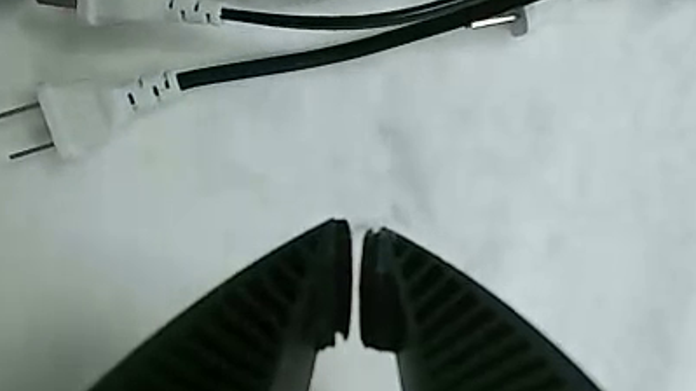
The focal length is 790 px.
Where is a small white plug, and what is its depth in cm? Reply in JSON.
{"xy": [84, 110], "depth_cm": 24.1}
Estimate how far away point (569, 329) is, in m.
0.244
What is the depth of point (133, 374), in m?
0.095
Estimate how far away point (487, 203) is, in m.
0.243
